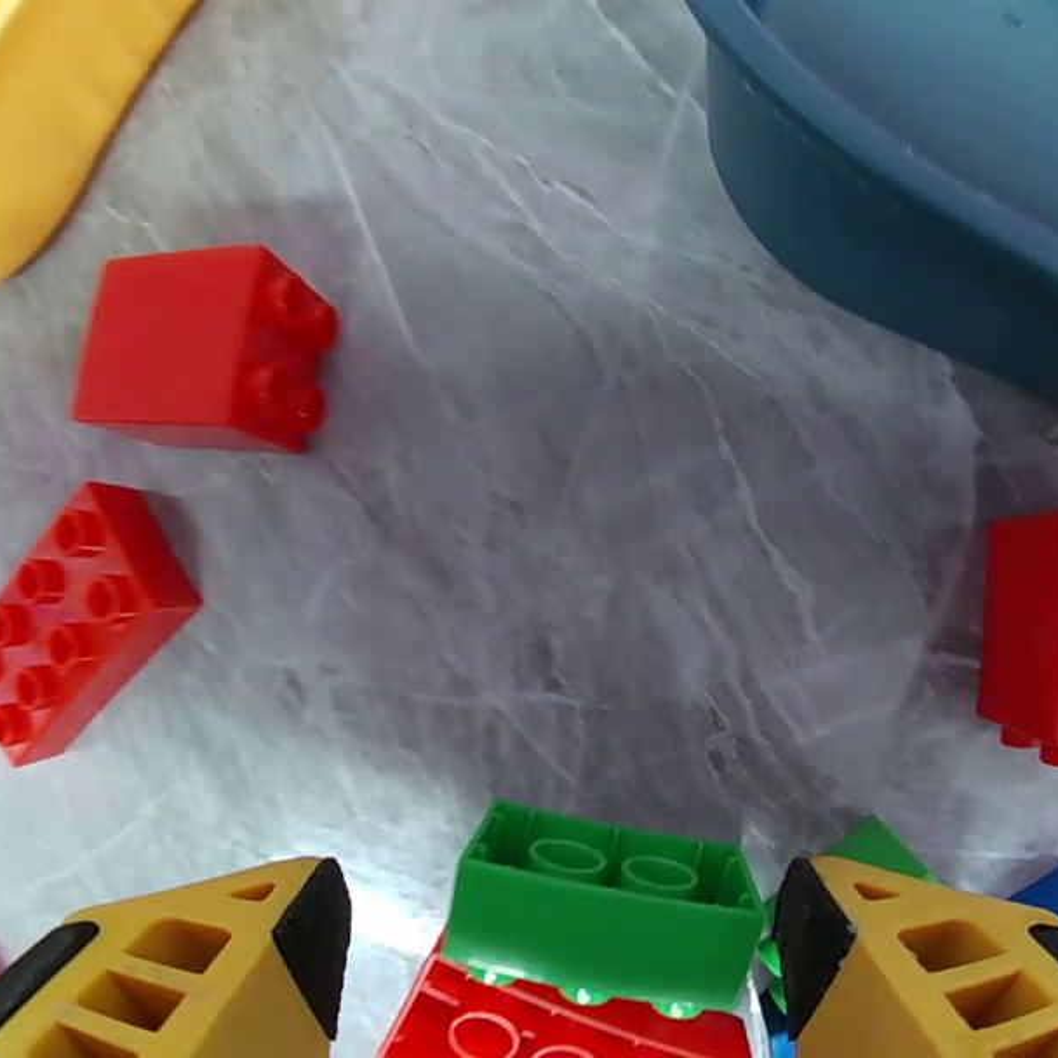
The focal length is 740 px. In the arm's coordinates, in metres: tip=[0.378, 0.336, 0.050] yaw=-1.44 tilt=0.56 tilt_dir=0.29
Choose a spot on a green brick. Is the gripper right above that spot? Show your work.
Green brick: at (578, 905)
Spot straight below the gripper: (579, 863)
Gap right in the image ≈ -0.001 m
Gap up in the image ≈ -0.006 m
Image right, in the arm's axes = (cos(yaw), sin(yaw)) = (cos(-1.44), sin(-1.44)) = (0.130, -0.991)
Image up, in the arm's axes = (-sin(yaw), cos(yaw)) = (0.991, 0.130)
Move = gap right × image right + gap up × image up = -0.001 × (0.130, -0.991) + (-0.006) × (0.991, 0.130) = (-0.006, 0.000) m
New position = tip + move = (0.378, 0.336) + (-0.006, 0.000) = (0.372, 0.336) m
Distance to move = √((-0.006)² + 0.000²) = 0.006 m
Lined up (within 0.02 m)? 0.006 < 0.02, so yes
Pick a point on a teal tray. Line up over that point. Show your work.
Teal tray: at (999, 178)
Spot straight below the gripper: (579, 863)
Gap right in the image ≈ 0.093 m
Gap up in the image ≈ 0.129 m
Image right, in the arm's axes = (cos(yaw), sin(yaw)) = (cos(-1.44), sin(-1.44)) = (0.130, -0.991)
Image up, in the arm's axes = (-sin(yaw), cos(yaw)) = (0.991, 0.130)
Move = gap right × image right + gap up × image up = 0.093 × (0.130, -0.991) + 0.129 × (0.991, 0.130) = (0.140, -0.075) m
New position = tip + move = (0.378, 0.336) + (0.140, -0.075) = (0.518, 0.261) m
Distance to move = √(0.140² + (-0.075)²) = 0.159 m
Lined up before moving (within 0.02 m)? 0.159 ≥ 0.02, so no
